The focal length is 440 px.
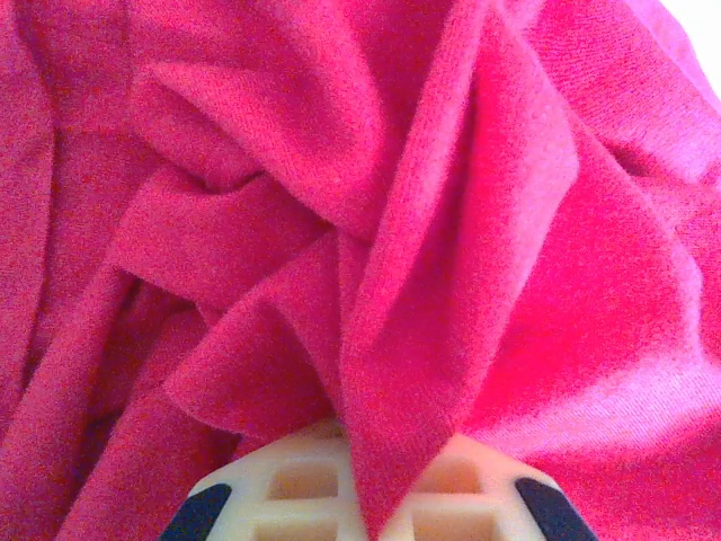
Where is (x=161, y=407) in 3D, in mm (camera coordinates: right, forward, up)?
(-47, 100, -31)

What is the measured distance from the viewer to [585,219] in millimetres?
88

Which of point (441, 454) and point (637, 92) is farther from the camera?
point (637, 92)

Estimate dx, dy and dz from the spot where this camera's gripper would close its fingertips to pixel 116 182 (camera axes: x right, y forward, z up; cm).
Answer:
(-6.2, 1.1, 5.6)

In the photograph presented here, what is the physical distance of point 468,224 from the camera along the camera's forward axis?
0.234ft

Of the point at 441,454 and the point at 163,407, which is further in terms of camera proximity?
the point at 163,407

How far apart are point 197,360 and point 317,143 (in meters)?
0.047

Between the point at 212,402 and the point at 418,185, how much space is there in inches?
2.27

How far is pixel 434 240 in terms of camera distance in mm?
73

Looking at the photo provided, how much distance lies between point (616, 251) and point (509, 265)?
0.033 m

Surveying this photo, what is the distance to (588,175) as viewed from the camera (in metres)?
0.088

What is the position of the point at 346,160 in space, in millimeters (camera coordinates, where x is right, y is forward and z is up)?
(-3, 75, 19)

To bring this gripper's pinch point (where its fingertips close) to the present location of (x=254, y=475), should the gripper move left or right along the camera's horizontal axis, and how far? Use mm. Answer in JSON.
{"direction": "left", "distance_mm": 18}

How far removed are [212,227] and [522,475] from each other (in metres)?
0.074

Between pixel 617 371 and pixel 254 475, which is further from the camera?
pixel 617 371

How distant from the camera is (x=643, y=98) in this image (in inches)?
3.86

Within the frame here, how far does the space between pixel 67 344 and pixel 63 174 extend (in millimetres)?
40

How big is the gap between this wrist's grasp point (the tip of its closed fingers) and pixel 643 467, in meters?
0.066

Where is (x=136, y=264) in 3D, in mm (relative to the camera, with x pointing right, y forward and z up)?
(-51, 97, 2)

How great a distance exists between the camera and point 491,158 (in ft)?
0.228

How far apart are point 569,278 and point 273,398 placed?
0.214ft

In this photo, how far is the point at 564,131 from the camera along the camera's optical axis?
7.5 cm

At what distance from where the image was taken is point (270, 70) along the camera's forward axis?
83mm

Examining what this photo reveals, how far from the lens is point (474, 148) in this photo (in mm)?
71
